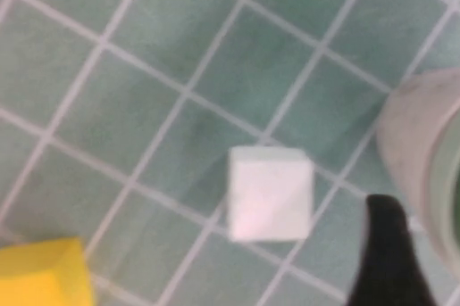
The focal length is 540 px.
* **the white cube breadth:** 3.5 centimetres.
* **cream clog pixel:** Not in the image.
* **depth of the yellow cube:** 20.9 centimetres.
